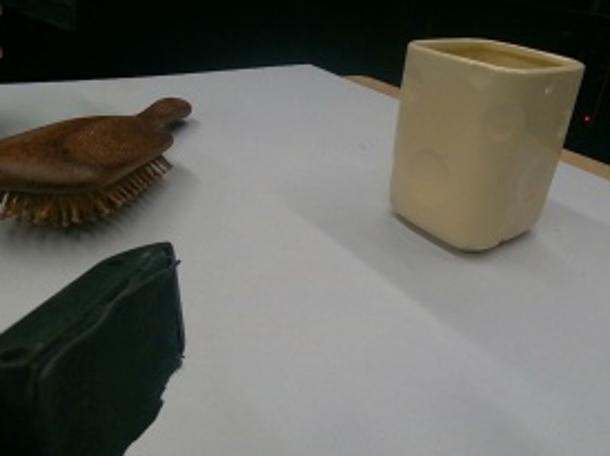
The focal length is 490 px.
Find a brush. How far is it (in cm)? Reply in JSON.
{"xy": [67, 165], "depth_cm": 24.5}
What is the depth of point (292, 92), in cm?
57.5
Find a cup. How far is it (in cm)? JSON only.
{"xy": [484, 145], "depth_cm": 25.1}
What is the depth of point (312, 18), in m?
1.30
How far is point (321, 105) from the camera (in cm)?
53.9
